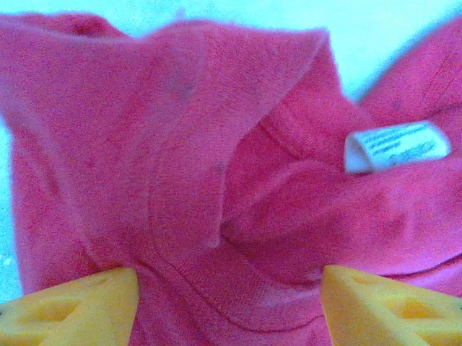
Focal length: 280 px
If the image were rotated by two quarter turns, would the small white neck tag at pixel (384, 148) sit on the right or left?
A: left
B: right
A
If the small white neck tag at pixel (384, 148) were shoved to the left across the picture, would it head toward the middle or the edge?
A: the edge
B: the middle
B
